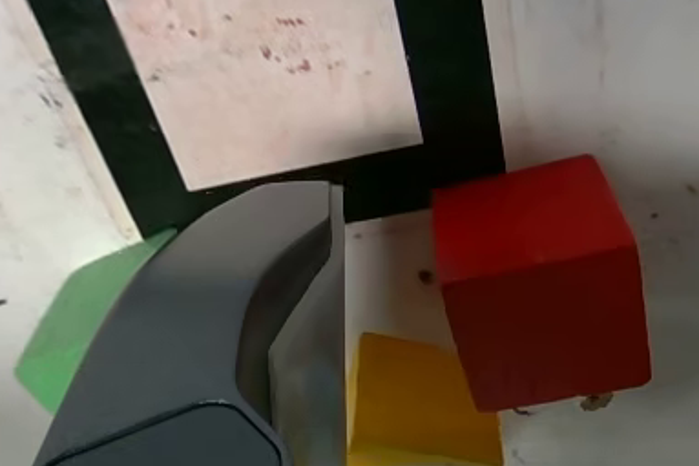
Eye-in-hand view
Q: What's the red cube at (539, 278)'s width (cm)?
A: Around 3.6 centimetres, I'd say.
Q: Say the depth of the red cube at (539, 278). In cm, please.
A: About 13.5 centimetres from the camera.
